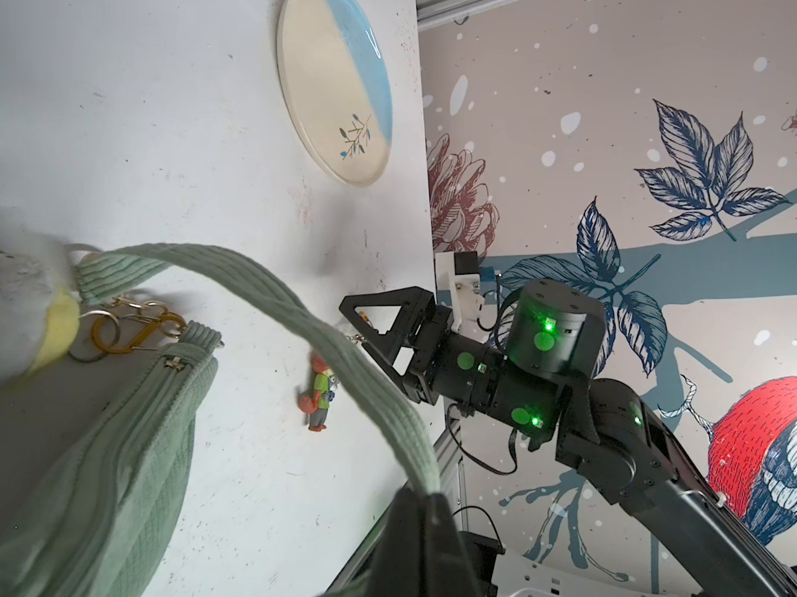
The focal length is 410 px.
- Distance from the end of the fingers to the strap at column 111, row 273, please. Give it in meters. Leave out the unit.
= 0.227
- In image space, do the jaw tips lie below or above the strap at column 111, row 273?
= below
